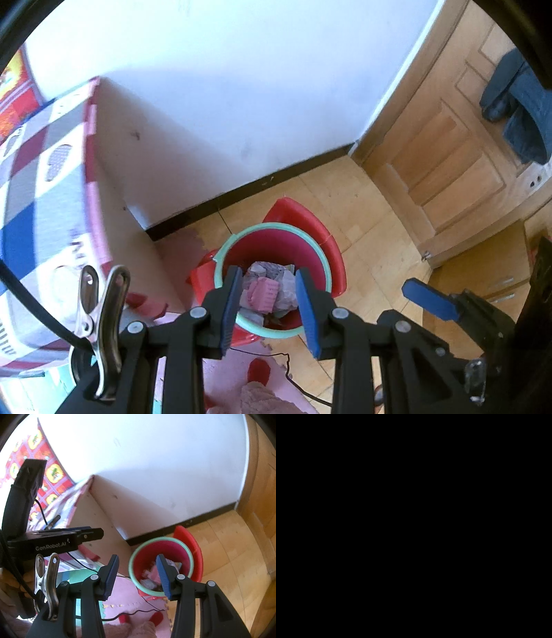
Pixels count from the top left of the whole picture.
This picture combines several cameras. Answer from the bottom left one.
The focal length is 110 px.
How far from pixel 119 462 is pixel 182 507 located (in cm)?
57.3

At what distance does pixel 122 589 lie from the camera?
82.1 cm

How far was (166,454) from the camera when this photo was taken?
45.2cm

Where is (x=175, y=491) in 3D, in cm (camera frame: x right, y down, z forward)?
(25.0, -26.2, 65.6)

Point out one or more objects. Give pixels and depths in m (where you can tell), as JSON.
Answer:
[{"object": "black cable", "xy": [124, 613]}, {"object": "pink mat", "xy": [131, 600], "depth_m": 0.745}]

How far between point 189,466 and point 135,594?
1.02 metres

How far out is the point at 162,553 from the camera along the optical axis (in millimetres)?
506

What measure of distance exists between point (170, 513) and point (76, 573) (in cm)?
124.4

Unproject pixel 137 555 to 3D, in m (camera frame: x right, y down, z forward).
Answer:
(-0.006, 0.110, 0.445)

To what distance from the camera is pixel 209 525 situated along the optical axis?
0.92 meters

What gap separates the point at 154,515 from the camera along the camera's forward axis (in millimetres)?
805

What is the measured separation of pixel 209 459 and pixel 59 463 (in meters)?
0.91

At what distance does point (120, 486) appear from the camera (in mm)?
580

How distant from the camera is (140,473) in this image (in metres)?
0.53

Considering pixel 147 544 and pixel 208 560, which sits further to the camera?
pixel 208 560

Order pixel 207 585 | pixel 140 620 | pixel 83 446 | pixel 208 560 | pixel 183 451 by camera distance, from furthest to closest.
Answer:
pixel 208 560
pixel 140 620
pixel 183 451
pixel 83 446
pixel 207 585

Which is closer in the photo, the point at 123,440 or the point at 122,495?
the point at 123,440

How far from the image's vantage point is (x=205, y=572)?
69.4 cm
